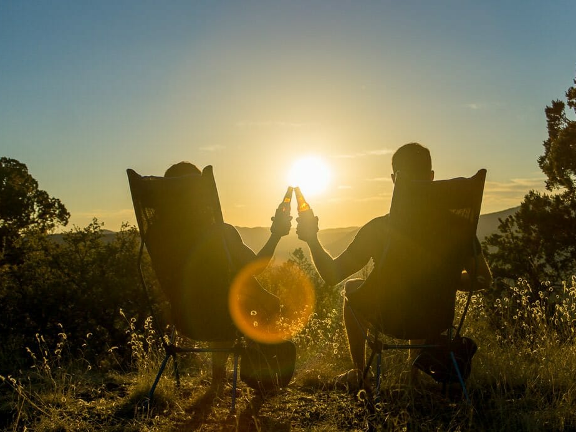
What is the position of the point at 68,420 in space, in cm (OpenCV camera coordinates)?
(-136, 127, 323)

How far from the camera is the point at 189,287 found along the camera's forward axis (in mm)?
3534

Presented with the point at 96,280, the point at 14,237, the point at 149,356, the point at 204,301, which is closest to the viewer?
the point at 204,301

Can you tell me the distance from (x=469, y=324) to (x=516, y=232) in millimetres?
13637

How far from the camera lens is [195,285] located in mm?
3518

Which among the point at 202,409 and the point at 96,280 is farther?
the point at 96,280

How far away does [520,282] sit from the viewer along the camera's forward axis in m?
4.86

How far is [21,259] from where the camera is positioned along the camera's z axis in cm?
2508

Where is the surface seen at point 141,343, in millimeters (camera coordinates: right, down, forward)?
(-1278, 1108, 4533)

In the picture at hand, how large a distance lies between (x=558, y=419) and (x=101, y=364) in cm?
605

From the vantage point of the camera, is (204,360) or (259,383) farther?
(204,360)

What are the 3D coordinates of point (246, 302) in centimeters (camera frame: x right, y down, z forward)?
(-28, 59, 356)

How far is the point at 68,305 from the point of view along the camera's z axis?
11.5 m

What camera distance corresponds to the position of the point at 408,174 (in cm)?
325

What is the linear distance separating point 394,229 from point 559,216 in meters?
15.5

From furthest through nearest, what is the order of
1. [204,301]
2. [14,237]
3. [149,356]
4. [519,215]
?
[14,237] > [519,215] > [149,356] > [204,301]

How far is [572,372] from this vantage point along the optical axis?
3.30 metres

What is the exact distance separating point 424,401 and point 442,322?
0.58 m

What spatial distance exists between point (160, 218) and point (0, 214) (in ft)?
91.9

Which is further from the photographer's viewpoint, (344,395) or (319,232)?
(344,395)

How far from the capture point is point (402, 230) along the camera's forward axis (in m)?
3.11

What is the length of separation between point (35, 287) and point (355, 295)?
10430 millimetres

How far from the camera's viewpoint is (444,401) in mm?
3390
